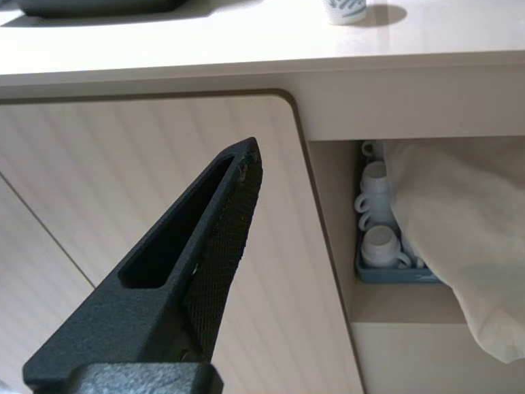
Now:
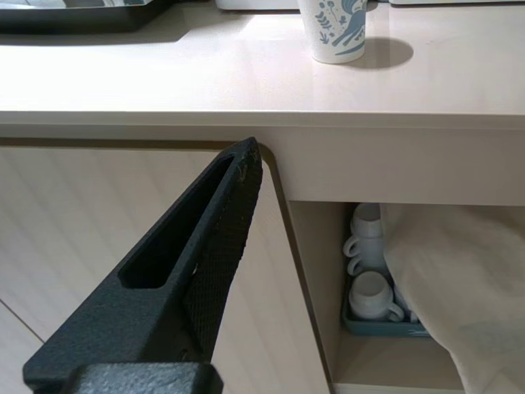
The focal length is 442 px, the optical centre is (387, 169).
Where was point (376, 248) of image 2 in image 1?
[383, 203]
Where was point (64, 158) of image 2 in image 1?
[124, 110]
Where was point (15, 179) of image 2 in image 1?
[82, 131]
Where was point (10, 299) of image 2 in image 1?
[70, 249]
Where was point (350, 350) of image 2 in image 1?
[364, 295]
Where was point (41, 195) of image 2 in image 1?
[103, 145]
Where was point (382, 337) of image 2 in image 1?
[392, 283]
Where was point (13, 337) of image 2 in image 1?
[71, 288]
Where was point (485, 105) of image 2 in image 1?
[465, 46]
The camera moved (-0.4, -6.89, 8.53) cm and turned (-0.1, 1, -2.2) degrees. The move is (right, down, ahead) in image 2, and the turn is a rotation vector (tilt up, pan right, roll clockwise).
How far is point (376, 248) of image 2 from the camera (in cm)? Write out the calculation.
In image 1: (383, 203)
Lens distortion: small
With the camera's turn undone = (383, 203) rotated by (0.1, -1, 2.2) degrees = (374, 202)
Disparity in y = 202 - 248 = -46 px
Pixels from centre = 202 - 169 = 33 px
Depth = (focal length * move down - pixels from centre * move ahead) / disparity = (442 * (-6.89) - 33 * 8.53) / (-46) = (-3045.38 - 281.49) / (-46) = -3326.87 / (-46) = 72.3 cm
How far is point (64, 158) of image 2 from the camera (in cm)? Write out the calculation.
In image 1: (124, 110)
Lens distortion: small
With the camera's turn undone = (124, 110) rotated by (0.1, -1, 2.2) degrees = (116, 98)
Disparity in y = 98 - 158 = -60 px
Pixels from centre = 98 - 169 = -71 px
Depth = (focal length * move down - pixels from centre * move ahead) / disparity = (442 * (-6.89) - (-71) * 8.53) / (-60) = (-3045.38 - (-605.63)) / (-60) = -2439.75 / (-60) = 40.7 cm
